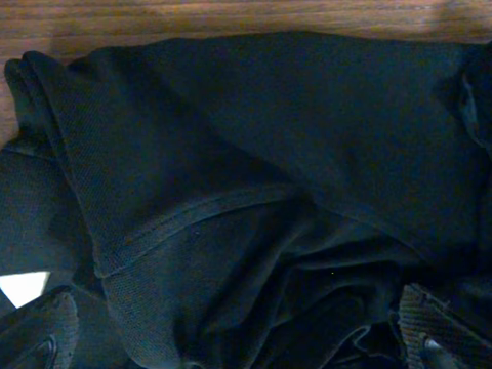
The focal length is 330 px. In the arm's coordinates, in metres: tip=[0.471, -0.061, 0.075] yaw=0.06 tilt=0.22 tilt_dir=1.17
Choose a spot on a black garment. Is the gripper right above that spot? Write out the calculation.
Black garment: at (265, 177)
Spot straight below the gripper: (230, 242)
Offset right in the picture ≈ 0.016 m
Offset up in the picture ≈ 0.024 m
Picture right, in the arm's axes = (cos(yaw), sin(yaw)) = (cos(0.06), sin(0.06)) = (0.998, 0.060)
Picture up, in the arm's axes = (-sin(yaw), cos(yaw)) = (-0.060, 0.998)
Move = offset right × picture right + offset up × picture up = 0.016 × (0.998, 0.060) + 0.024 × (-0.060, 0.998) = (0.015, 0.025) m
Goal = tip + move = (0.471, -0.061) + (0.015, 0.025) = (0.486, -0.036) m
Length of the move = √(0.015² + 0.025²) = 0.029 m
Lined up (within 0.02 m)? 0.029 ≥ 0.02, so no
